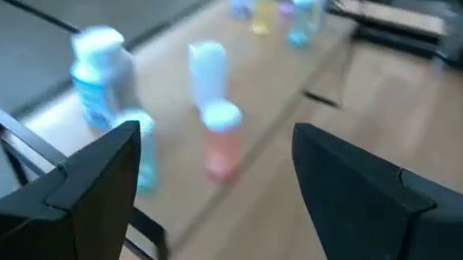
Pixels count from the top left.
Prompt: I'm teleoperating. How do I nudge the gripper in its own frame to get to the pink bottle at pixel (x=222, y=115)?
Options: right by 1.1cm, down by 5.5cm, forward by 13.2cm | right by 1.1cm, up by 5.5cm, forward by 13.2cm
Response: right by 1.1cm, down by 5.5cm, forward by 13.2cm

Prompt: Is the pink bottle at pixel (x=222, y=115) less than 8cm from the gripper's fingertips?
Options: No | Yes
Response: No

